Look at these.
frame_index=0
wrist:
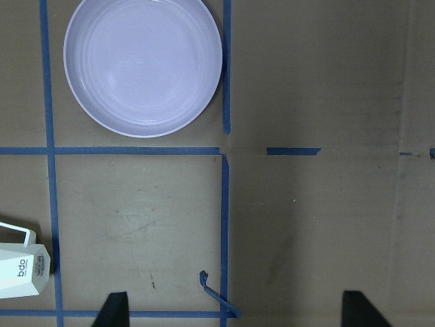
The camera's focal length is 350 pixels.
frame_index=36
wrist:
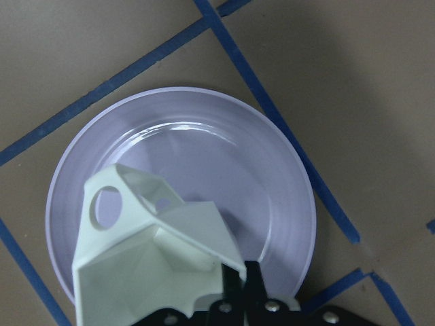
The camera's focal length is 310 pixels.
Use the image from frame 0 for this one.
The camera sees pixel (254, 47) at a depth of 46.0 centimeters.
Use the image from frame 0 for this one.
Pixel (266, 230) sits 49.2 centimeters from the camera.
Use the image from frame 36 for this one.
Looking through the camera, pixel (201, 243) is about 15.3 centimeters away.
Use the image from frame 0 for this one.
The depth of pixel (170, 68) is 45.9 centimeters.
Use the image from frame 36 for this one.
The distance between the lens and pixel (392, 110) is 25.2 centimeters.
